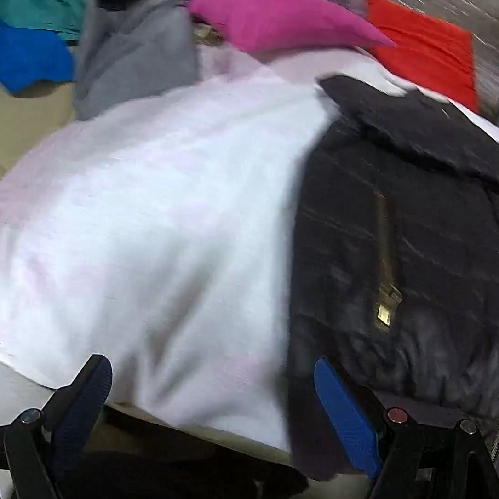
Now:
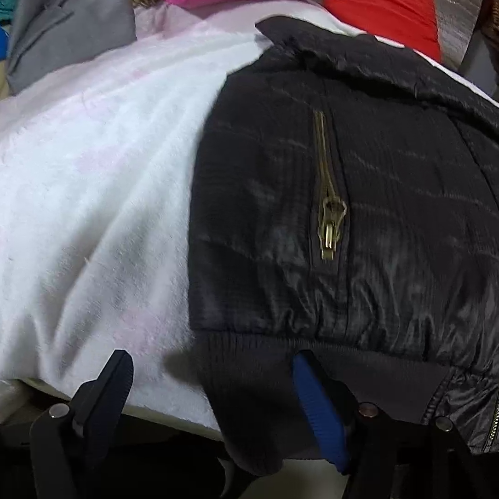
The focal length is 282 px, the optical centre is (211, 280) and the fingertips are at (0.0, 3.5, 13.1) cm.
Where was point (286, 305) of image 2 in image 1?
[352, 363]
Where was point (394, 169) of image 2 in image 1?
[435, 252]
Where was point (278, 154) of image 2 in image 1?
[351, 242]
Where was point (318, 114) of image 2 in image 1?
[380, 197]
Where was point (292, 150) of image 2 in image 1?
[361, 238]
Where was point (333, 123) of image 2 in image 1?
[391, 206]
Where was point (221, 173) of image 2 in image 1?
[311, 259]
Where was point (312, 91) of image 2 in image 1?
[374, 169]
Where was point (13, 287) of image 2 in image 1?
[112, 323]
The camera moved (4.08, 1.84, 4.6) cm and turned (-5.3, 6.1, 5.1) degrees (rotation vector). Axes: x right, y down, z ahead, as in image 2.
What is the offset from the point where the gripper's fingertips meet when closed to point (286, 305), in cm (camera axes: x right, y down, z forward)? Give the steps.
Same point in image 1: (352, 363)
Lens distortion: too large to triangulate
Depth ≈ 11.9 cm
Right of the camera = (x - centre x) * depth / focal length = (286 - 211) * 11.9 / 282 = 3.2 cm
Down from the camera = (y - centre y) * depth / focal length = (305 - 280) * 11.9 / 282 = 1.1 cm
Offset = (right, down, depth) - fingertips = (3.2, 1.1, 11.9) - (0.0, 3.5, 13.1) = (3.2, -2.4, -1.2) cm
Between the fingers? no
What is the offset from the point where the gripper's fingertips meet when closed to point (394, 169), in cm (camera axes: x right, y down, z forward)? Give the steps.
Same point in image 1: (435, 252)
Lens distortion: too large to triangulate
Depth ≈ 14.8 cm
Right of the camera ≈ 12.2 cm
Down from the camera ≈ -7.4 cm
Offset = (right, down, depth) - fingertips = (12.2, -7.4, 14.8) - (0.0, 3.5, 13.1) = (12.2, -10.9, 1.7) cm
Between the fingers? no
